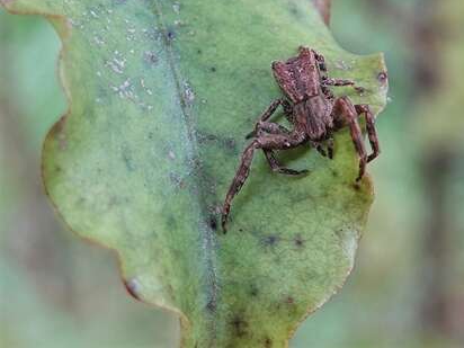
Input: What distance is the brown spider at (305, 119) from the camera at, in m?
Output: The depth is 0.091 m.
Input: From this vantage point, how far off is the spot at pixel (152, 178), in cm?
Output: About 8.1 cm.
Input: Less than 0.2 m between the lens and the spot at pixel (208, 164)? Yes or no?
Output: yes
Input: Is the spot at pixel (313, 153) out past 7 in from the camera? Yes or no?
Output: no
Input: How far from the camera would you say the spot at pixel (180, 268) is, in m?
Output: About 0.080 m.
